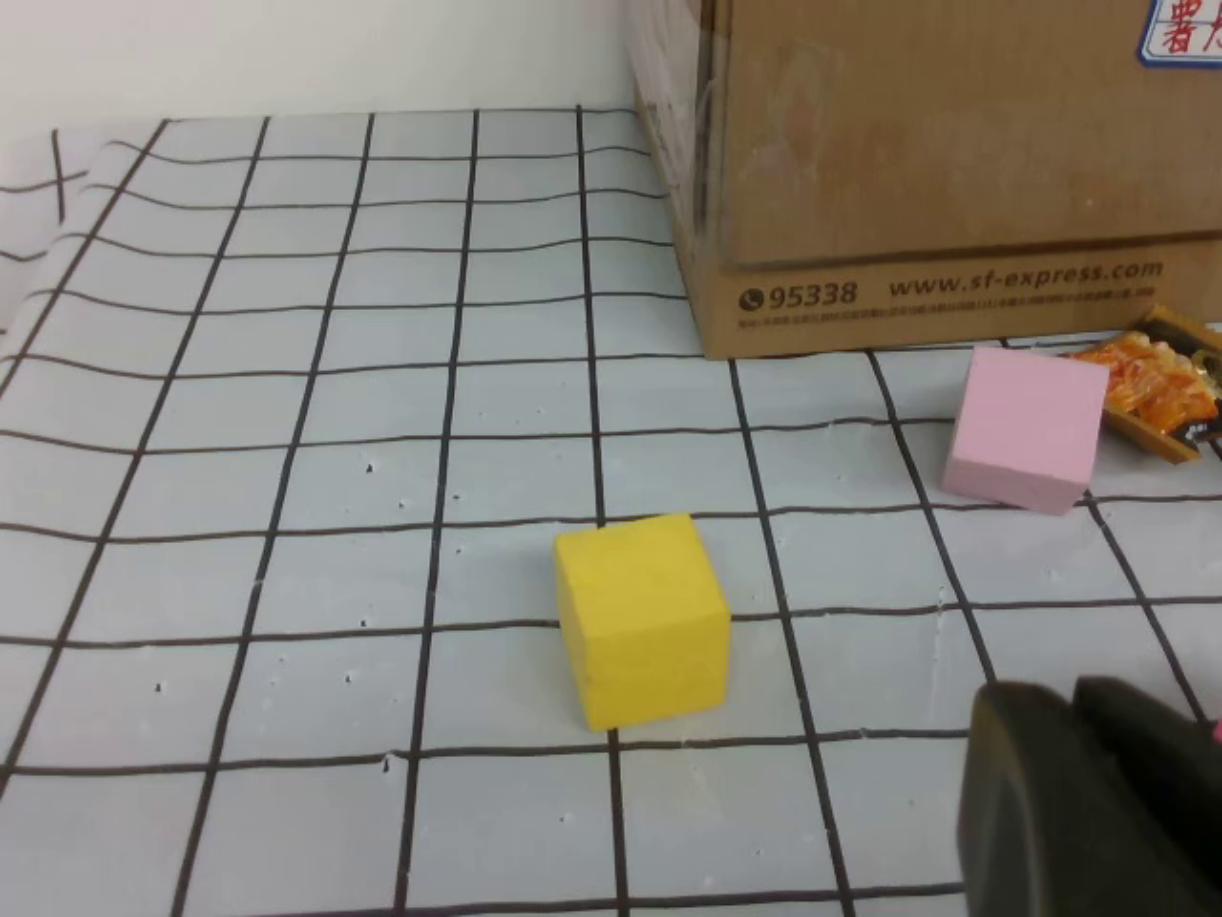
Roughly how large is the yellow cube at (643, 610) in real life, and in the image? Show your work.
Physical size ≈ 4.9 cm
Edges: (627, 523), (663, 718)
Apparent size = √((663 - 627)² + (718 - 523)²) = 198 px
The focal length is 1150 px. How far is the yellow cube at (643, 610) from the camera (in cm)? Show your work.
Distance = focal length · physical size / apparent size = 1150 · 4.9 / 198 = 28.5 cm
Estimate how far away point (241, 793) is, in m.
0.273
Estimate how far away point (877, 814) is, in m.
0.265
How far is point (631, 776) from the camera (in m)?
0.274
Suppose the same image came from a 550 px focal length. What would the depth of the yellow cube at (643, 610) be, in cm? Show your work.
Distance = focal length · physical size / apparent size = 550 · 4.9 / 198 = 13.6 cm
